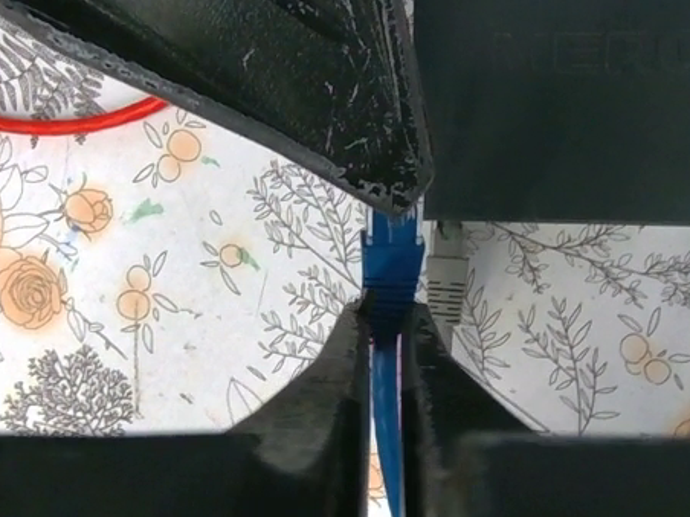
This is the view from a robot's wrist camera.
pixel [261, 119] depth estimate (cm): 11.5
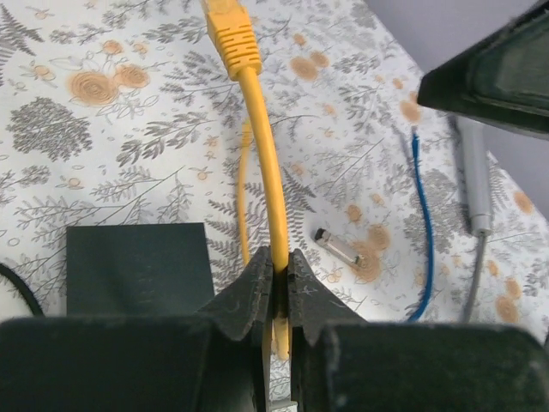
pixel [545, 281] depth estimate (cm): 51.3
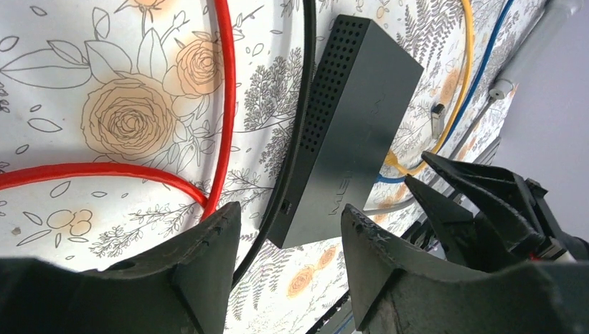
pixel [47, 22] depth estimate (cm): 10.3
